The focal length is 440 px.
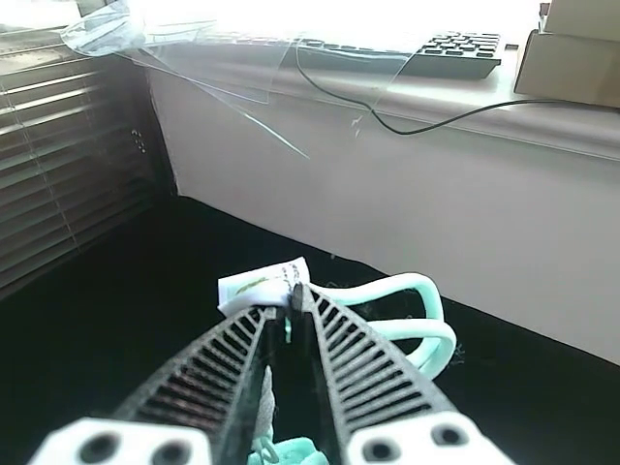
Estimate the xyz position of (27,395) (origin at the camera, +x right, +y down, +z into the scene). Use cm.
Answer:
(-28.3, 17.3, 44.9)

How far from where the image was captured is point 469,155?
1.408 feet

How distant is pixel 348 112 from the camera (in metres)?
0.472

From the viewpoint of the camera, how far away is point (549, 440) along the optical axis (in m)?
0.434

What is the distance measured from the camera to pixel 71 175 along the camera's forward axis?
62.9cm

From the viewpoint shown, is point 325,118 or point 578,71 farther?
point 325,118

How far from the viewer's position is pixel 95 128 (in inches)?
25.05

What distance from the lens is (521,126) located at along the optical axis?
365 millimetres

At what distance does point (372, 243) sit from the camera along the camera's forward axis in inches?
22.71

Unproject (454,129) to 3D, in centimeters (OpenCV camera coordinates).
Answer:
(14.2, -9.2, 41.7)

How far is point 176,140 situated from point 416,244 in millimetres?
387

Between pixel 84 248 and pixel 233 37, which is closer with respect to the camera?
pixel 233 37

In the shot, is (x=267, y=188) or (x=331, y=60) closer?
(x=331, y=60)

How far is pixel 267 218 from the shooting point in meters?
0.658

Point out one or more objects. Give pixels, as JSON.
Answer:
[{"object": "teal strap", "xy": [410, 329]}]

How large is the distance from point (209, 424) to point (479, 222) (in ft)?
1.428

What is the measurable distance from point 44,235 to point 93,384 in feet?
0.860

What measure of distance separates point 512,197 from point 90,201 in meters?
0.574
